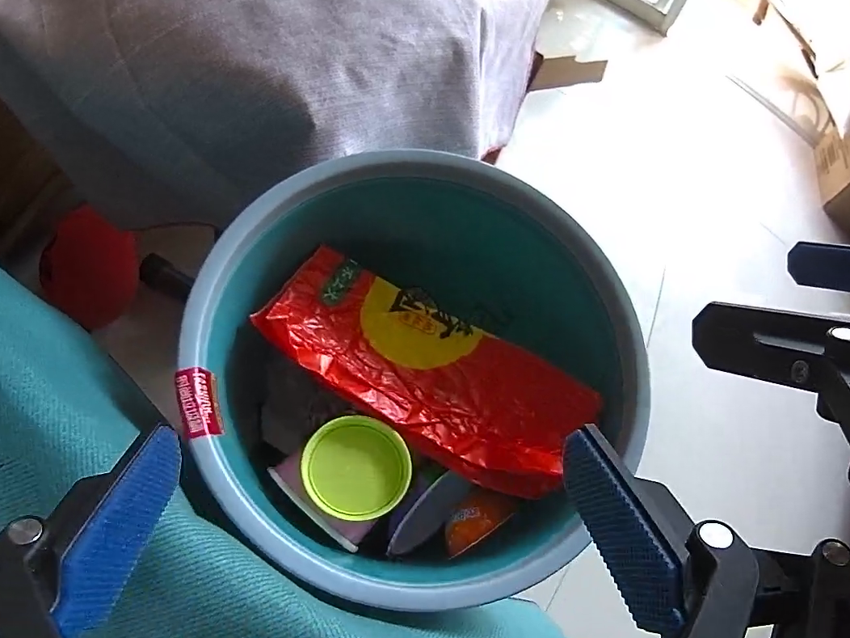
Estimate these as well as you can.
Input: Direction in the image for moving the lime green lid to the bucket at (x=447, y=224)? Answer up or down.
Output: Up.
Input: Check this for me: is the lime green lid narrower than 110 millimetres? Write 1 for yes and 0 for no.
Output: 1
